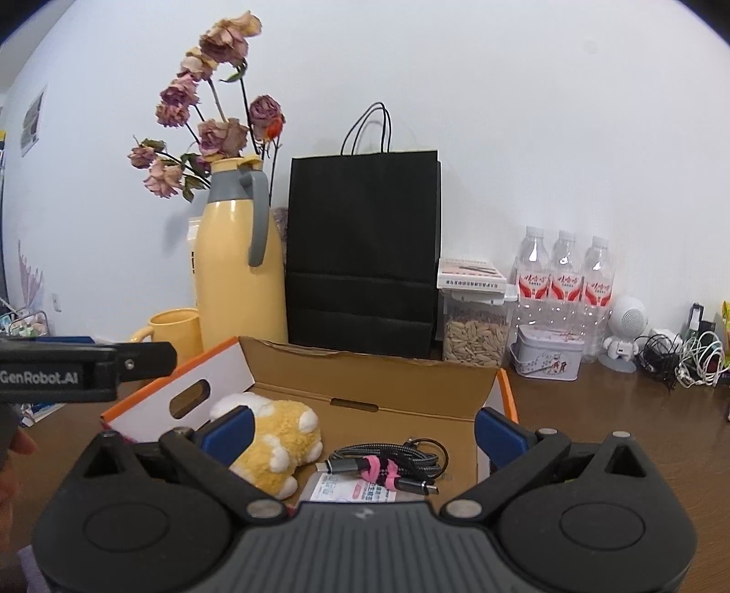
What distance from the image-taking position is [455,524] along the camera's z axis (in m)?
0.053

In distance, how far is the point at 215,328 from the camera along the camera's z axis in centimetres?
45.3

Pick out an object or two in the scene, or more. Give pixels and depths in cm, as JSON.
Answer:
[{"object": "white printed packet", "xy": [347, 491], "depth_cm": 20.1}, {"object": "brown desk", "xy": [616, 424], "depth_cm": 33.3}]

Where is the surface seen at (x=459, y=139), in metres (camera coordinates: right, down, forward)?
(0.165, -0.335, 0.518)

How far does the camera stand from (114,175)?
0.760 meters

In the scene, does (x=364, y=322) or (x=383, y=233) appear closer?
(x=383, y=233)

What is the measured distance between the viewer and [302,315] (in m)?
0.577

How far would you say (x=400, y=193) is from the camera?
471mm

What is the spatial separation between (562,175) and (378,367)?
47.0 cm

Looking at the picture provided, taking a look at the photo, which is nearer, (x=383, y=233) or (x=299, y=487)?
(x=299, y=487)

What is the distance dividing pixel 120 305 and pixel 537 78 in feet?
4.132

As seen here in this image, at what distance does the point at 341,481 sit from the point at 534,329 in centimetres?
42.2

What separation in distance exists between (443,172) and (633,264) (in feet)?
1.314

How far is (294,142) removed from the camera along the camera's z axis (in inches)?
23.54

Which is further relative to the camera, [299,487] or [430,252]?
[430,252]

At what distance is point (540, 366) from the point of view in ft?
1.503

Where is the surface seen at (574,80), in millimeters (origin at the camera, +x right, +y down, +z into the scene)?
(386, -461, 408)

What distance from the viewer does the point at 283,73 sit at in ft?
1.814
